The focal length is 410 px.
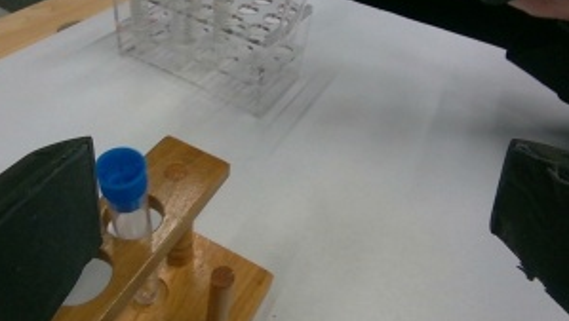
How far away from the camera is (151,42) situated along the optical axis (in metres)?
0.361

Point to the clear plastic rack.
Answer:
(235, 61)

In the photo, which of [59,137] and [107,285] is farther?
[59,137]

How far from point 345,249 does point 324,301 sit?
3.9 cm

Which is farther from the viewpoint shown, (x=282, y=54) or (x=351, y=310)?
(x=282, y=54)

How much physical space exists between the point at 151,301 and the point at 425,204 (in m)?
0.200

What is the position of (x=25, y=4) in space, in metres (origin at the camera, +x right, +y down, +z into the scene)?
(-1.050, -0.632, 1.571)

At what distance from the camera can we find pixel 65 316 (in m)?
0.130

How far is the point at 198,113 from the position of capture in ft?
1.108

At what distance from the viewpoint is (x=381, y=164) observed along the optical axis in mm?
329

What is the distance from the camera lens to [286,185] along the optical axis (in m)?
0.299

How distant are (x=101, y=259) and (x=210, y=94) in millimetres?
229

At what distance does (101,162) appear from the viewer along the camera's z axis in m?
0.130

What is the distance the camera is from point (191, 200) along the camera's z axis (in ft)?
0.557

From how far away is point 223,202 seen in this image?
10.97 inches

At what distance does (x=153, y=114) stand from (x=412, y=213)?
0.691 feet

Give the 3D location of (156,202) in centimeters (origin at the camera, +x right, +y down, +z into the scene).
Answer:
(-5.3, 1.7, 16.8)

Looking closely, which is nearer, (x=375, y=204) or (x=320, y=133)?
(x=375, y=204)

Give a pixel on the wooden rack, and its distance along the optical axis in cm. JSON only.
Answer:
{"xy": [185, 187], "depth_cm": 17.4}
